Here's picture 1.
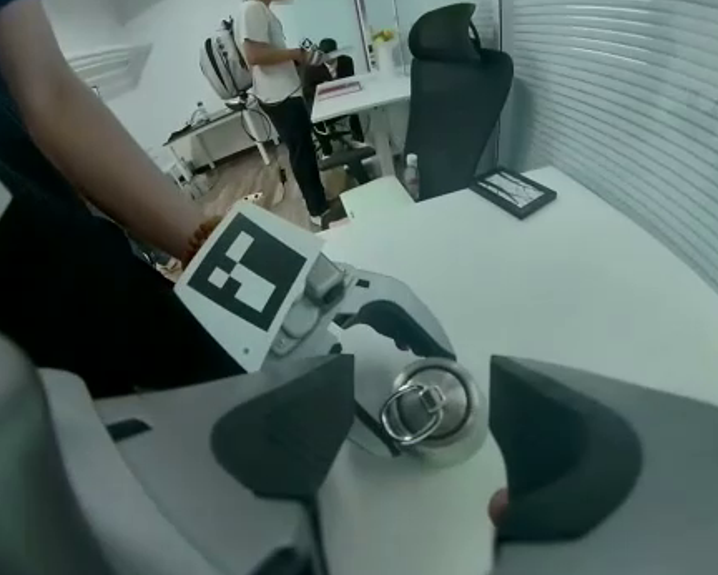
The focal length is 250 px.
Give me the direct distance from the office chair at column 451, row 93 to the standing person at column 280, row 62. distance from the office chair at column 451, row 93 to the standing person at column 280, row 62 is roughly 105.0 cm
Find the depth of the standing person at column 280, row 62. The range from the camera to the standing person at column 280, row 62 is 102.3 cm.
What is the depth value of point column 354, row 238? The distance between the lens and point column 354, row 238 is 45.1 cm.
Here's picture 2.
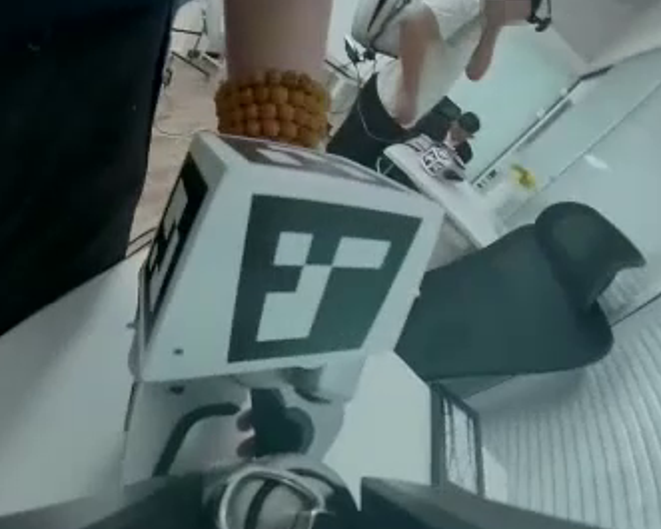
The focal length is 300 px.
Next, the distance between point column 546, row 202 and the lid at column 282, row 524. The vector from point column 546, row 202 to the lid at column 282, row 524 has a length of 149.5 cm.
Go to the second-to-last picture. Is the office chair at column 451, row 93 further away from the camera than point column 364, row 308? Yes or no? yes
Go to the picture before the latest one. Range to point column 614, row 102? From where the picture was taken, point column 614, row 102 is about 21.2 cm away.
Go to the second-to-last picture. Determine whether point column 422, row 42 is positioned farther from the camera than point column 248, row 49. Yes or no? no
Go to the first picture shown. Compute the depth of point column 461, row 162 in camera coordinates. Looking through the camera, point column 461, row 162 is about 62.7 cm away.
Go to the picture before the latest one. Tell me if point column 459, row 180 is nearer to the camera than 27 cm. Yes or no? no
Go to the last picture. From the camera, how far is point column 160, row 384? The distance between the lens and point column 160, row 384 is 10.1 cm.
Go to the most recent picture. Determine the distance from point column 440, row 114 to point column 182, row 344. As the crow flies, point column 440, row 114 to point column 182, row 344 is 278.2 cm.
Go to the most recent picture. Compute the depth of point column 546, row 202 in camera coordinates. Along the camera's viewing axis, point column 546, row 202 is 119.2 cm out.
